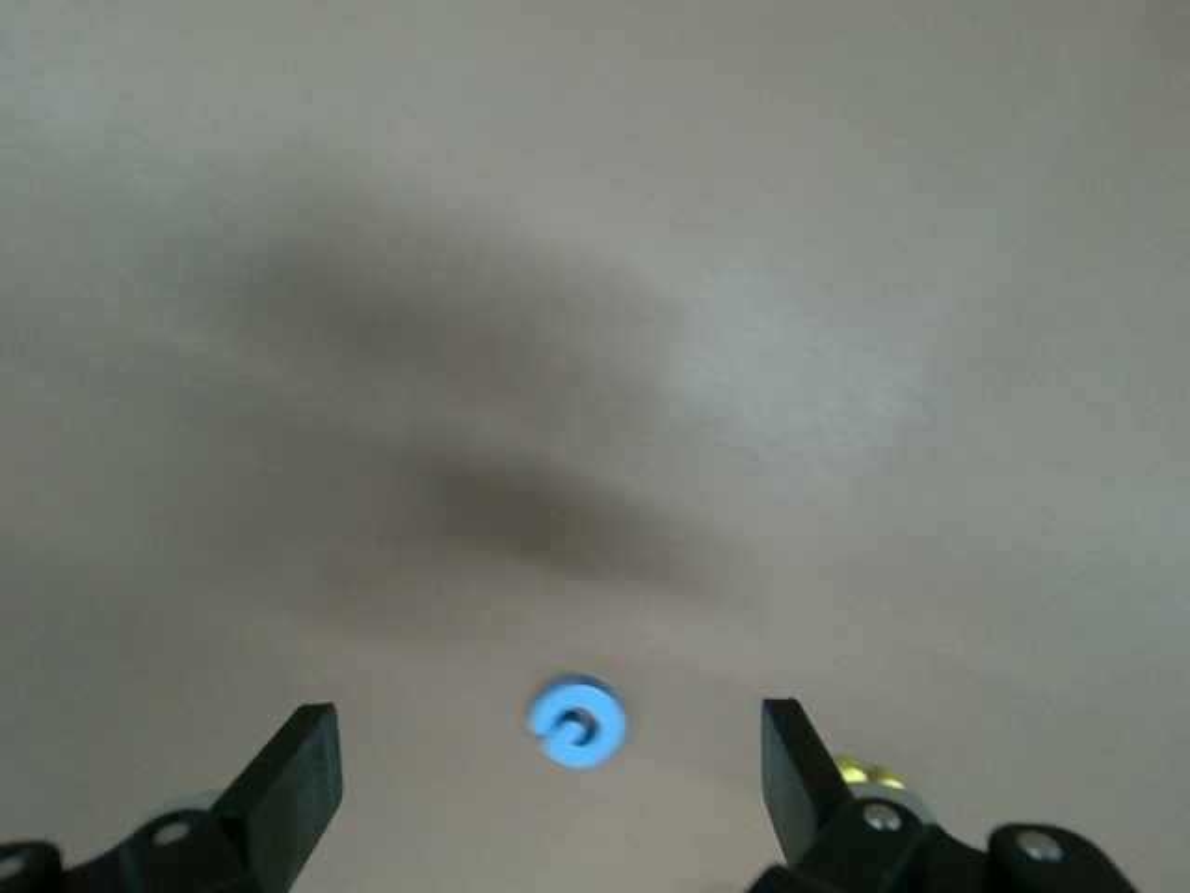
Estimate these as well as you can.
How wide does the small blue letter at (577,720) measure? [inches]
1.3 inches.
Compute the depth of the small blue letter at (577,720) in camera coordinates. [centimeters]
25.8 centimeters.
